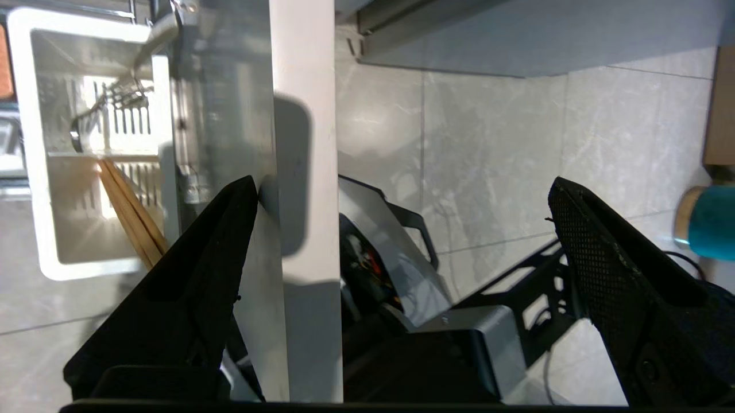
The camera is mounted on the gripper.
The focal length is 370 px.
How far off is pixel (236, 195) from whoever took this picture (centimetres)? 11.3 centimetres
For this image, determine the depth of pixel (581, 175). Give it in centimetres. 144.1 centimetres
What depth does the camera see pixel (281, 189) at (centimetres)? 10.5 centimetres
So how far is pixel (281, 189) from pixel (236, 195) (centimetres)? 1.8 centimetres
